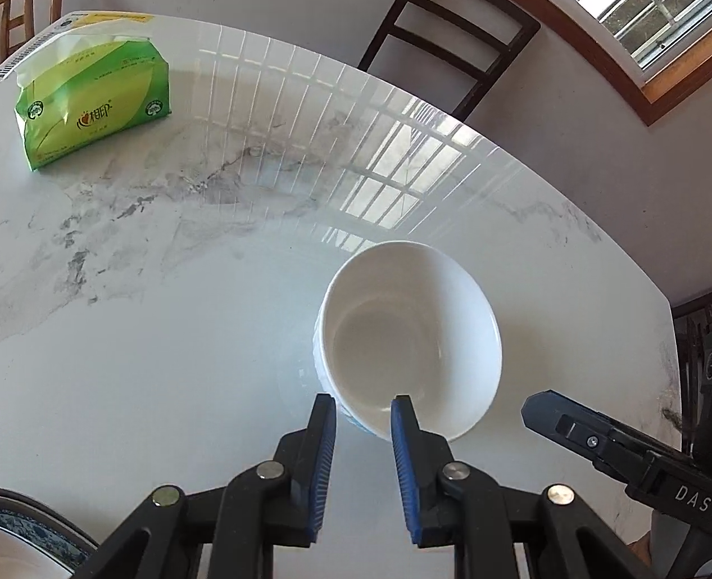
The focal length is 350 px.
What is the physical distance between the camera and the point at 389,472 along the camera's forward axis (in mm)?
202

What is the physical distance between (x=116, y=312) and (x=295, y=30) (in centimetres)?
90.1

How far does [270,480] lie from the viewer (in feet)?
0.226

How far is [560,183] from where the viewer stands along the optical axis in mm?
1033

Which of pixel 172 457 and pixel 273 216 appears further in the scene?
pixel 273 216

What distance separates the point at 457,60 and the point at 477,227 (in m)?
0.700

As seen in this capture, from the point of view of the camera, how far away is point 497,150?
40.5cm

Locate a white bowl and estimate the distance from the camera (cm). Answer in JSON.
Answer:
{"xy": [413, 340], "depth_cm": 23.2}

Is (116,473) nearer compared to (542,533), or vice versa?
(542,533)

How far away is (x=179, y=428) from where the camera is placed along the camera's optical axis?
6.55 inches

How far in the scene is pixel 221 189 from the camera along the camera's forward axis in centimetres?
23.4

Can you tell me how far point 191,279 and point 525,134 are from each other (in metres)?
1.065

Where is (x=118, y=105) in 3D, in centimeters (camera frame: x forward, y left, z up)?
(18.9, 18.0, 14.4)

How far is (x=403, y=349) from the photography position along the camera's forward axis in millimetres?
229

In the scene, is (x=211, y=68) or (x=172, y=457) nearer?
(x=172, y=457)

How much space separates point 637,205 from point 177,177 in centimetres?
147.3

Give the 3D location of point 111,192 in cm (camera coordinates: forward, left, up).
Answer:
(19.9, 17.8, 7.4)

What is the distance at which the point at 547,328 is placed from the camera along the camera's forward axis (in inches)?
12.32
